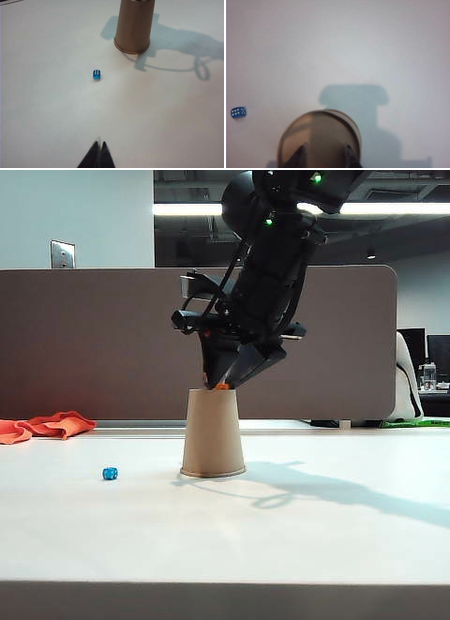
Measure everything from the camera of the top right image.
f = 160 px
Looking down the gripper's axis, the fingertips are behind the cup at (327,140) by 0.006 meters.
